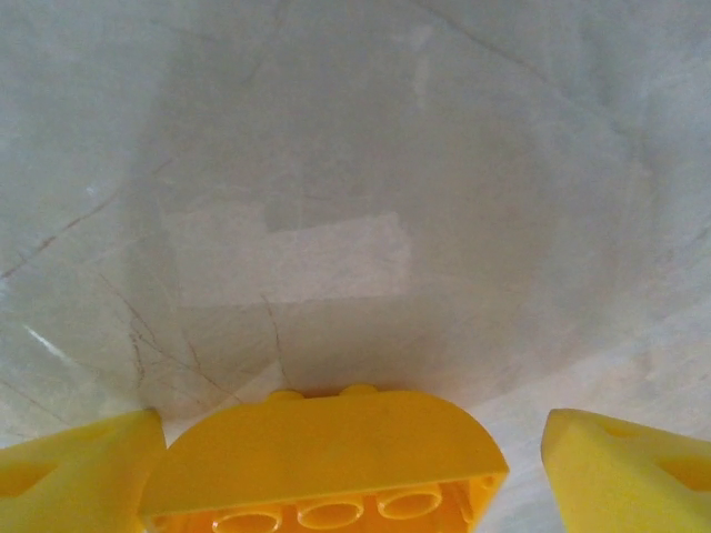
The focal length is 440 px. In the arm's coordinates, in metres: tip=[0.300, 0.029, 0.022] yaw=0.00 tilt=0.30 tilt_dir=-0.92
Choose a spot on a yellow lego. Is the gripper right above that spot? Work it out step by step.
Yellow lego: at (363, 460)
Spot straight below the gripper: (352, 432)
Gap right in the picture ~ 0.000 m
Gap up in the picture ~ 0.010 m (measured in the arm's xy plane; from this camera angle, the point appears below the landing spot)
Picture right, in the arm's axes = (cos(yaw), sin(yaw)) = (cos(0.00), sin(0.00)) = (1.000, 0.000)
Picture up, in the arm's axes = (-sin(yaw), cos(yaw)) = (0.000, 1.000)
Move = gap right * picture right + gap up * picture up = 0.000 * (1.000, 0.000) + 0.010 * (0.000, 1.000) = (0.000, 0.010) m
New position = tip + move = (0.300, 0.029) + (0.000, 0.010) = (0.300, 0.039) m
Distance to move = sqrt(0.000**2 + 0.010**2) = 0.010 m
Lined up (within 0.02 m)? 0.010 < 0.02, so yes
